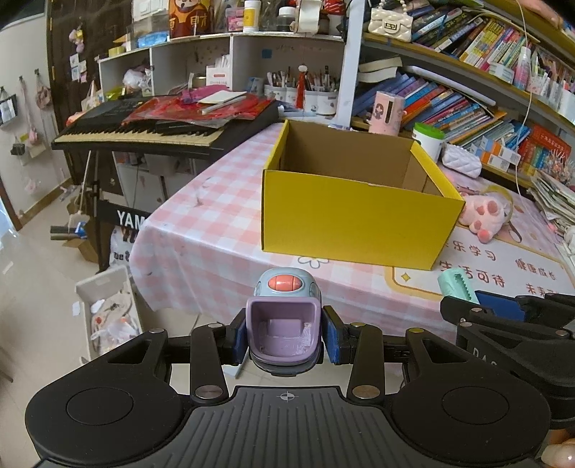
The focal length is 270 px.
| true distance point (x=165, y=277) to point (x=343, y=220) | 34cm |
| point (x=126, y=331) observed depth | 95cm |
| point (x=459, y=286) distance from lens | 18cm |
